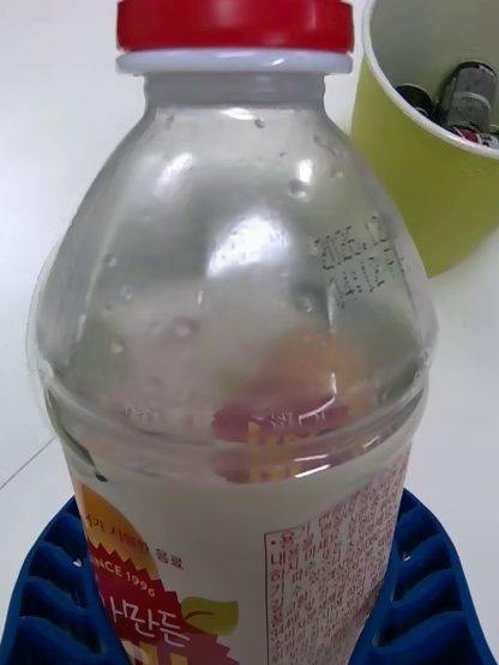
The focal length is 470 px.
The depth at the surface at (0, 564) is 0.407m.
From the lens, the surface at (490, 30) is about 0.390m away.
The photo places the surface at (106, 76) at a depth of 0.573m.
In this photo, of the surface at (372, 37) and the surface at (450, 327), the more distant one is the surface at (450, 327).
